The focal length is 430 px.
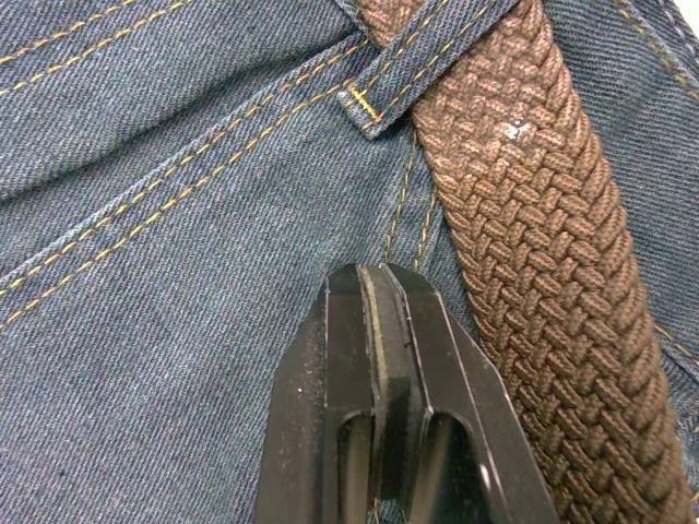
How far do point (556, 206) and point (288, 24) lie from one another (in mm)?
67

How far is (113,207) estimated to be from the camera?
0.302 ft

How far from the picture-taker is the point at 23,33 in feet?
0.288

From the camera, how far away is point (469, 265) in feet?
0.298

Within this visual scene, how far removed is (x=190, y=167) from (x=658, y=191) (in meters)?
0.105

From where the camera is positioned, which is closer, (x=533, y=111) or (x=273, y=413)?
(x=273, y=413)

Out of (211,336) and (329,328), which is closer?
(329,328)

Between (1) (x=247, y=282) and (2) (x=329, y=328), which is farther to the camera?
(1) (x=247, y=282)

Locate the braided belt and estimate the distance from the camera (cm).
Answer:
[534,240], 8.2 cm

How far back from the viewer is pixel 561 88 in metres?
0.082

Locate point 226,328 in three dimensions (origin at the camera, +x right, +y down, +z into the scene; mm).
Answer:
(-27, 15, 95)

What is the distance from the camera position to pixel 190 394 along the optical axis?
92mm

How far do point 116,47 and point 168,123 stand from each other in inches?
0.70

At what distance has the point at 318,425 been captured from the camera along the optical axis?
5.5 cm

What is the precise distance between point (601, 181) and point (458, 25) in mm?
41

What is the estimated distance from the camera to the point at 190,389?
92 millimetres

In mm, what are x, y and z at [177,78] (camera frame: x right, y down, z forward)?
(-36, -38, 90)

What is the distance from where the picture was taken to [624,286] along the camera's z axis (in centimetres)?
7.7
